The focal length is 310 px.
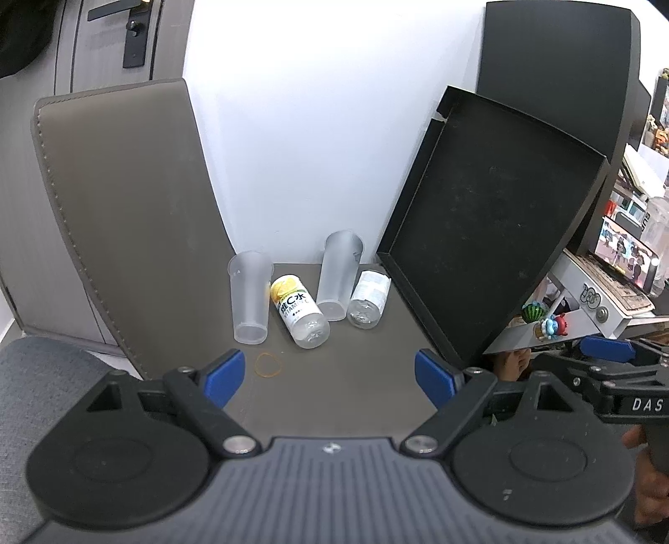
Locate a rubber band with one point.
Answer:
(267, 365)

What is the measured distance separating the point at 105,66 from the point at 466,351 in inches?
32.49

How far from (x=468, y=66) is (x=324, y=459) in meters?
0.665

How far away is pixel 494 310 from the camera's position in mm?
431

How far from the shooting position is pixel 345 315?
55.3 cm

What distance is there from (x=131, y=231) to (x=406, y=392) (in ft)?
1.397

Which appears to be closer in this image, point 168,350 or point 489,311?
point 168,350

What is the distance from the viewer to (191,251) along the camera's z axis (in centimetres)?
43.1

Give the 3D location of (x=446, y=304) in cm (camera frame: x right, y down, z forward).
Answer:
(21.2, 3.2, 53.9)

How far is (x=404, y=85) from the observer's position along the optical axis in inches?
19.45

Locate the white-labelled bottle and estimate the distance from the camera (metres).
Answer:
(368,299), 0.526 metres

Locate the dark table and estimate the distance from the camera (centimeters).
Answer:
(356, 376), 47.2 centimeters

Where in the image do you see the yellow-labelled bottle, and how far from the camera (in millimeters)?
(298, 309), 488 millimeters

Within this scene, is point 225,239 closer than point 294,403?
No

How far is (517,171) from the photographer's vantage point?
0.382 meters

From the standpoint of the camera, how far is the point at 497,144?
41.0 centimetres

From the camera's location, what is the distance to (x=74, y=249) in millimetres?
195

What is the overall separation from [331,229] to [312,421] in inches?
16.20

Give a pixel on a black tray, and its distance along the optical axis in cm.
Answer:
(494, 234), 43.5 cm

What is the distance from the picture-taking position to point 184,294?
1.295 feet

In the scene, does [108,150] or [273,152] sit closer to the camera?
[108,150]

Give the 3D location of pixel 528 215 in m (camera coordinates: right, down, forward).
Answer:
(0.277, -0.096, 0.370)
